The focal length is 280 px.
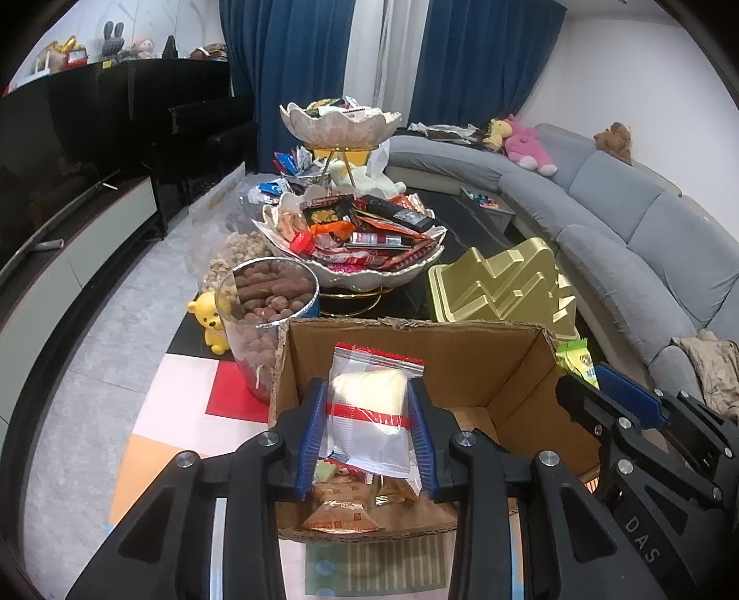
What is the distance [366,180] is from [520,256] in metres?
0.47

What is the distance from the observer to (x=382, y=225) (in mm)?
366

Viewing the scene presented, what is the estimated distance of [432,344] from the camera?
0.23 meters

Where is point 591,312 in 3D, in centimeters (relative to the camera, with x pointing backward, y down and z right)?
(-85.8, -0.5, 88.5)

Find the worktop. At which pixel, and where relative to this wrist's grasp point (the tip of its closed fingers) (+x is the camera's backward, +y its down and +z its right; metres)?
(185,416), offset (-0.145, 0.088, -0.218)

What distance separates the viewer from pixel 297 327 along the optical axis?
7.98 inches

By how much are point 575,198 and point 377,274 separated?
1929mm

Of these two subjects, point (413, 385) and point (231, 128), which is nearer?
point (413, 385)

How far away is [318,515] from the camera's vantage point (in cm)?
19.1

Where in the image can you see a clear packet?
[370,416]

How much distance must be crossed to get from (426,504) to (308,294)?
0.799 feet

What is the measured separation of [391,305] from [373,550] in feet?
1.13

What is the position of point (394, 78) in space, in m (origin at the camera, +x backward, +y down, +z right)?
(-1.736, -1.936, 0.228)

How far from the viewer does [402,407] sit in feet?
0.37

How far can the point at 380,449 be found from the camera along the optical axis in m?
0.10

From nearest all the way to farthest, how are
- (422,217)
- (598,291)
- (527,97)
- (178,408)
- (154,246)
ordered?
(178,408), (422,217), (598,291), (154,246), (527,97)

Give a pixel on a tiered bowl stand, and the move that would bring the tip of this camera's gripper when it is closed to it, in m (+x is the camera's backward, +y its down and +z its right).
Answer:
(356, 249), offset (-0.232, -0.118, -0.013)

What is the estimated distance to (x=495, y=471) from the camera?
6.3 cm

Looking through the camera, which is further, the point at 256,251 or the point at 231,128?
the point at 231,128

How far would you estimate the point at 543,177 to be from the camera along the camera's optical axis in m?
1.62

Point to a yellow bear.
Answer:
(213,319)
